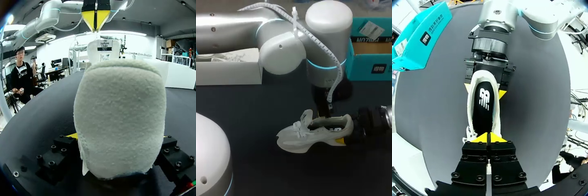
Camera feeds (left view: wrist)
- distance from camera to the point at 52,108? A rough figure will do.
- Close to 25 cm.
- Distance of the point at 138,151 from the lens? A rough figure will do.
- About 4 cm from the camera.
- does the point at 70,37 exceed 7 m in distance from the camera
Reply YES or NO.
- NO
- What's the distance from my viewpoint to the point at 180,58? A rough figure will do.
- Roughly 187 cm.
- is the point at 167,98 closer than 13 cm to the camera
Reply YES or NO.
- NO
